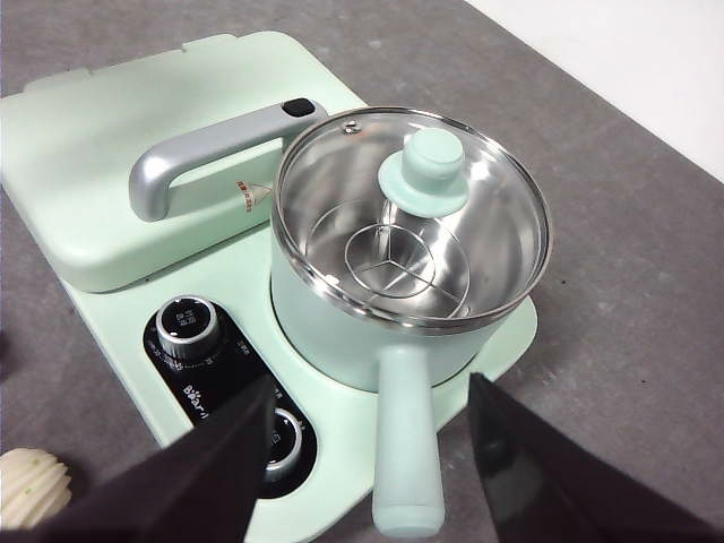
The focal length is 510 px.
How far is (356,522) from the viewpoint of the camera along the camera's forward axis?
1.049 feet

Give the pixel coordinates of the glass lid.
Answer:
[421,216]

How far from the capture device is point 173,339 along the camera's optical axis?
0.287 m

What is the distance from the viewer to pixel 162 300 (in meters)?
0.320

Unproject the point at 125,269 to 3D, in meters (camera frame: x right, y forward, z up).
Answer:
(-0.147, 0.307, 0.000)

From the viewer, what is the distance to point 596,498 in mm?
72

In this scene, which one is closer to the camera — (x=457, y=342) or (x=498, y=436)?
(x=498, y=436)

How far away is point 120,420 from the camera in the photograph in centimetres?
32.7

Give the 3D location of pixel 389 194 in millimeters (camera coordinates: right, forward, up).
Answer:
(10, 267, 40)

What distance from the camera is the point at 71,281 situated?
306mm

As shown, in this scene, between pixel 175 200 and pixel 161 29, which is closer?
pixel 175 200

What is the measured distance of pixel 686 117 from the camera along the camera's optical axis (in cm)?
60.6

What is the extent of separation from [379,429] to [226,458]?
6.43 inches

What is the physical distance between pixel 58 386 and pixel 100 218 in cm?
11.6

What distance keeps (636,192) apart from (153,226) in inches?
19.57

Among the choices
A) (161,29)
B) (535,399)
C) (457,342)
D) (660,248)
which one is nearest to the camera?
(457,342)

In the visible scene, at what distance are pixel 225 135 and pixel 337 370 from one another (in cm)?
15.9

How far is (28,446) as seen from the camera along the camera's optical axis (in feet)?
1.012
